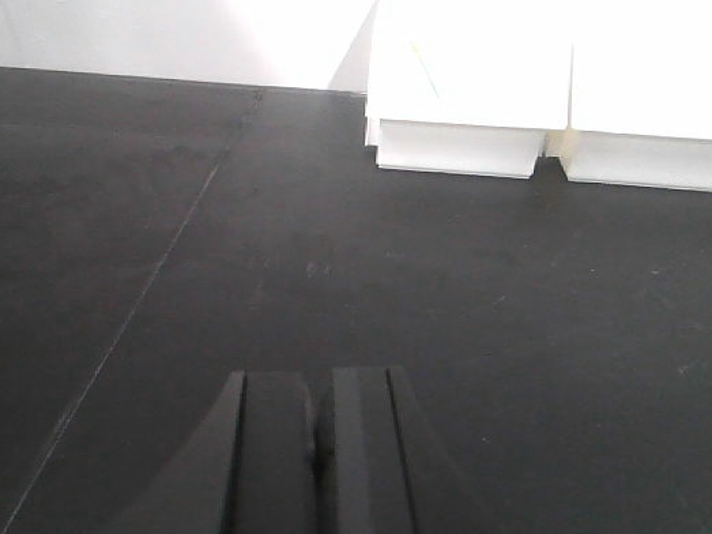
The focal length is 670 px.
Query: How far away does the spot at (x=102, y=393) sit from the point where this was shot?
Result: I'd estimate 13.0 inches.
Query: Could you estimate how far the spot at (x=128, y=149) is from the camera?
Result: 23.1 inches, roughly.
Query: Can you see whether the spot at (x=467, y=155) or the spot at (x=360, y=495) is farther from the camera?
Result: The spot at (x=467, y=155) is the farther one.
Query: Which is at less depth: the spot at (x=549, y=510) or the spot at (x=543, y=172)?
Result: The spot at (x=549, y=510) is closest.
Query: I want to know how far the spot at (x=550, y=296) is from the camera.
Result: About 16.8 inches from the camera.
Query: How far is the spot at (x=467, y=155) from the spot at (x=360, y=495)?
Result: Approximately 19.8 inches.
